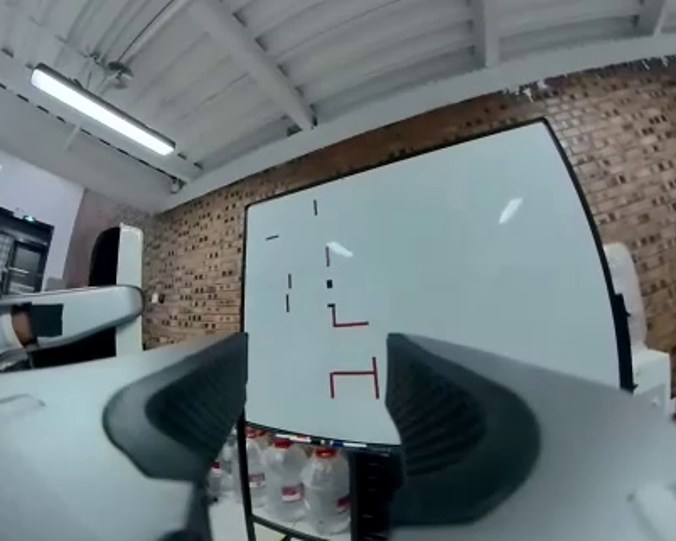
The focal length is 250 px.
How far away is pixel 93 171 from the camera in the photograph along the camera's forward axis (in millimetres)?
1735

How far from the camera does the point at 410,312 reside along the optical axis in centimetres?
73.6

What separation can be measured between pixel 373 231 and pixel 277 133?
75.92 inches

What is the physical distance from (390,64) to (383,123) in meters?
0.496

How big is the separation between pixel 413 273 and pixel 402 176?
0.321 meters

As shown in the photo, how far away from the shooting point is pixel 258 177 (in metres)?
2.059

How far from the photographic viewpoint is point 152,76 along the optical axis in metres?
1.252

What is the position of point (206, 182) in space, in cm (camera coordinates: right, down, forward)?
(-139.5, -88.5, 236.1)

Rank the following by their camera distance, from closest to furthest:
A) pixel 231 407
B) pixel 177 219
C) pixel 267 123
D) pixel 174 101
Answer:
pixel 231 407
pixel 174 101
pixel 267 123
pixel 177 219

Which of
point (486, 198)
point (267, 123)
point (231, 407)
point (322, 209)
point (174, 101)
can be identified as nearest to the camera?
point (231, 407)

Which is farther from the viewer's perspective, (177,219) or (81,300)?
(177,219)

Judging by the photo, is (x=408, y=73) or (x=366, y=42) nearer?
(x=366, y=42)

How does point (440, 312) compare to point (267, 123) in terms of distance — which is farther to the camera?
point (267, 123)

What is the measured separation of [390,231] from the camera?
78.9 centimetres

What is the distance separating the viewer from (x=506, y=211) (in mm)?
654

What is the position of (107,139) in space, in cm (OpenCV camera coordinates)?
(-227.8, -117.2, 168.5)

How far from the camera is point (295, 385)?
0.842 m

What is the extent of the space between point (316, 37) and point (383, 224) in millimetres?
1480

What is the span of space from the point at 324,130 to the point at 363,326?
66.56 inches

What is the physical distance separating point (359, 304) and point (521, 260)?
0.475 m

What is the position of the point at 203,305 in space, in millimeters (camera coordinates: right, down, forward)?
(-1147, 344, 2062)

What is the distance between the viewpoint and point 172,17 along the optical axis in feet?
2.850

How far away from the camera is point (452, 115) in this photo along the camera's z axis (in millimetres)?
1445
